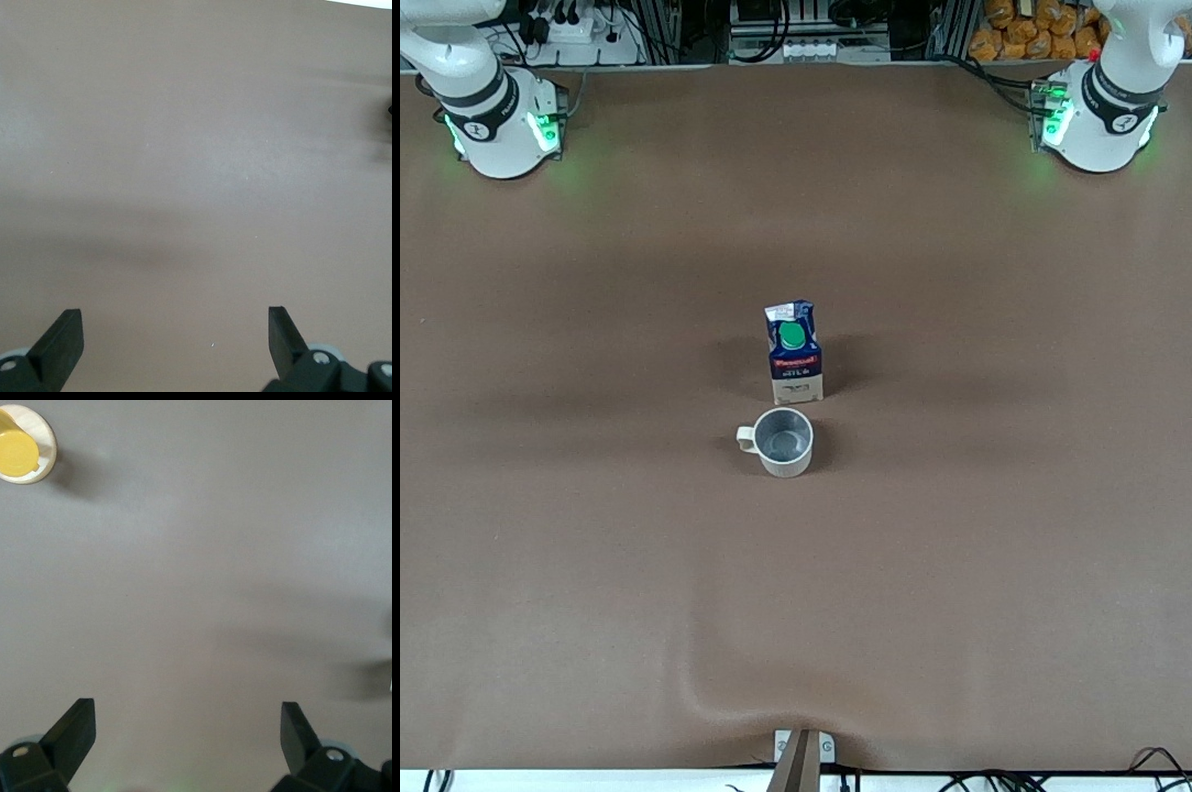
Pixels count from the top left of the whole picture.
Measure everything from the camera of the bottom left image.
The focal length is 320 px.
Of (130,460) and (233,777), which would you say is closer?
(130,460)

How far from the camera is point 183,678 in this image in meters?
0.652

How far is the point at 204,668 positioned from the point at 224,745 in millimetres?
182

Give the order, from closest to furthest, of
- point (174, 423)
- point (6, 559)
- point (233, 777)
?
point (174, 423), point (6, 559), point (233, 777)

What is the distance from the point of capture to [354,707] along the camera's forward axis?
661 mm

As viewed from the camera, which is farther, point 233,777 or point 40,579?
point 233,777

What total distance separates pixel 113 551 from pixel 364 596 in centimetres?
50.4

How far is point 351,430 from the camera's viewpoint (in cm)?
57.3

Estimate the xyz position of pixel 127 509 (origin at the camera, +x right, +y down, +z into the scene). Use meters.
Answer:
(-0.127, -0.163, 0.599)

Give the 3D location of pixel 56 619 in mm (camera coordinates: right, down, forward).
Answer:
(-276, 46, 633)

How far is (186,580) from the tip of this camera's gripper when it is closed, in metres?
0.466

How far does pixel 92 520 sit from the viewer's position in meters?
0.603

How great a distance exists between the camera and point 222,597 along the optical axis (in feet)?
2.048

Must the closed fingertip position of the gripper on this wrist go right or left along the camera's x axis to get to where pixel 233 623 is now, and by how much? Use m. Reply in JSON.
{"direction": "right", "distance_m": 0.079}

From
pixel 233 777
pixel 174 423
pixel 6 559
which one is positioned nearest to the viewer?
pixel 174 423

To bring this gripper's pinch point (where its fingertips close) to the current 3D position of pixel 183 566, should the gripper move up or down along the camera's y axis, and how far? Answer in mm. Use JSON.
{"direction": "up", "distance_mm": 122}

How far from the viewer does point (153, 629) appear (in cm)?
63.6

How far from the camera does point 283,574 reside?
2.022 feet

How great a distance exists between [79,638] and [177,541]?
0.276 meters

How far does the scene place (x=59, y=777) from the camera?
3.41 inches

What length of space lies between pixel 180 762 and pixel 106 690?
0.227 m

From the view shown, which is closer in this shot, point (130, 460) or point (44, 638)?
point (130, 460)

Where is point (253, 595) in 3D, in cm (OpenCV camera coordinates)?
(11.4, -0.1, 62.3)

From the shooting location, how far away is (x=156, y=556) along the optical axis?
0.613m

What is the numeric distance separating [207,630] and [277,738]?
11.27 inches

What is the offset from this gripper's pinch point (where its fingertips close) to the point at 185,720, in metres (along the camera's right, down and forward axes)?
(-0.018, 0.200, 0.503)

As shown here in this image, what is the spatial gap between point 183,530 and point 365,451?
1.220 ft
